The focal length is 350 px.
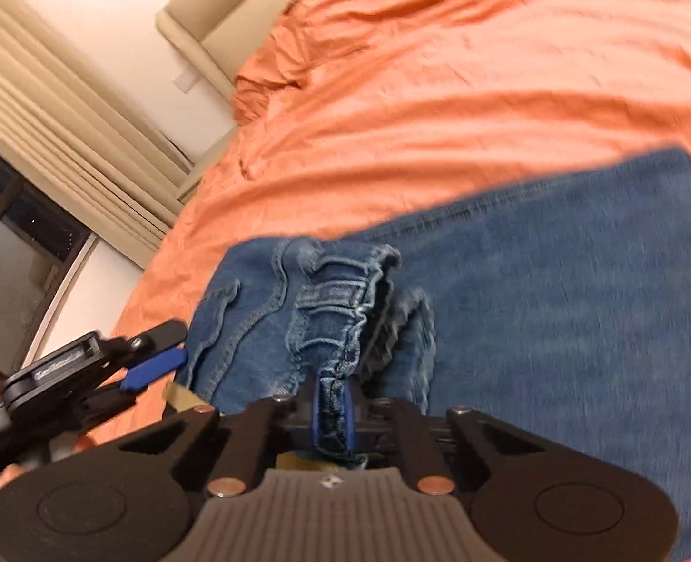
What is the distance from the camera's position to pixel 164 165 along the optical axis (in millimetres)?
1396

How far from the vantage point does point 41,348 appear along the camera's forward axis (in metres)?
0.878

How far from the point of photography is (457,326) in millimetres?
182

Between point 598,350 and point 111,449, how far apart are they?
17.8 centimetres

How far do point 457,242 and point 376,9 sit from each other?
676 mm

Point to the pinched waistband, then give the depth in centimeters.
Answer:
[332,407], 12.2 centimeters

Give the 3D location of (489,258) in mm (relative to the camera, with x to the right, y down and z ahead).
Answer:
(83, -14, 192)

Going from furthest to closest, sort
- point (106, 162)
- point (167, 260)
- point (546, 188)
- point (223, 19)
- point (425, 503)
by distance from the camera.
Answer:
point (106, 162)
point (223, 19)
point (167, 260)
point (546, 188)
point (425, 503)

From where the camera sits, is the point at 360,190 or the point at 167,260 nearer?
the point at 360,190

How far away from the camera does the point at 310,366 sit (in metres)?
0.136

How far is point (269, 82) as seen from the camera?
0.804 meters

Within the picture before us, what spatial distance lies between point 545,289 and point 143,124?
1.746 metres

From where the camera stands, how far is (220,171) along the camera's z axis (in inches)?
28.40

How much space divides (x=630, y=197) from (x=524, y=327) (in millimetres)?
105

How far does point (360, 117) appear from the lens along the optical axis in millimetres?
404

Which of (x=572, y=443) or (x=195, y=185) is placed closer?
(x=572, y=443)

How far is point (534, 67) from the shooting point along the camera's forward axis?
26.4cm

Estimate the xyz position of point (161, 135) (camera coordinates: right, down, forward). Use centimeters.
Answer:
(-86.9, -70.8, 143.4)
